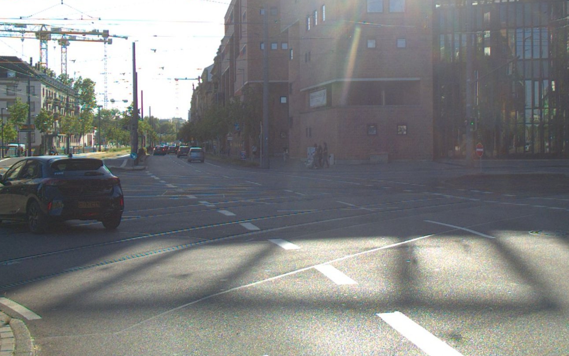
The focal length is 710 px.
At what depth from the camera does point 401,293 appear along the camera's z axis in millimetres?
7504

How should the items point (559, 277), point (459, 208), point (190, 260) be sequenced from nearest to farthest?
point (559, 277)
point (190, 260)
point (459, 208)

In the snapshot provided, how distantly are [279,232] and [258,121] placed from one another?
48003mm

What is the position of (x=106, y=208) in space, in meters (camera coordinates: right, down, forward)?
(-3.35, 0.53, 13.63)

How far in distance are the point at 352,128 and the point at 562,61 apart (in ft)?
55.1

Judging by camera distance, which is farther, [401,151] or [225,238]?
[401,151]

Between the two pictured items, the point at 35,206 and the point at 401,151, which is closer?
the point at 35,206

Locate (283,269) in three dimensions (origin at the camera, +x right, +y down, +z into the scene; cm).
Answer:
(-1, 109, 903)

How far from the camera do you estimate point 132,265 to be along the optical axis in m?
10.0

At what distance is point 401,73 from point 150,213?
4162cm

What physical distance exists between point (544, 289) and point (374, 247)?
11.4 feet

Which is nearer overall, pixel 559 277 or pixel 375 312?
pixel 375 312

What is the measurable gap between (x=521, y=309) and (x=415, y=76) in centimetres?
5114

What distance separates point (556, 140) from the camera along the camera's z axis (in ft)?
174

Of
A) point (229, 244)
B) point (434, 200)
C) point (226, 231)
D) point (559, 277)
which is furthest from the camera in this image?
point (434, 200)

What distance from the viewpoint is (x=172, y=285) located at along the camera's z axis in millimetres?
8192

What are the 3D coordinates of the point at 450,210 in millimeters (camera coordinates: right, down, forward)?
(3891, 722, 16617)

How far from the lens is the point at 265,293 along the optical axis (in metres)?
7.61

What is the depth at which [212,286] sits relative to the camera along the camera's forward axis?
8.03m

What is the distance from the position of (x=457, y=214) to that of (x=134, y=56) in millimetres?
48635

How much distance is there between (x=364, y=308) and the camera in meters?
6.91

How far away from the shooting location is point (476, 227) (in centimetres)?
1294

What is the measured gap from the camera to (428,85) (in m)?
56.4
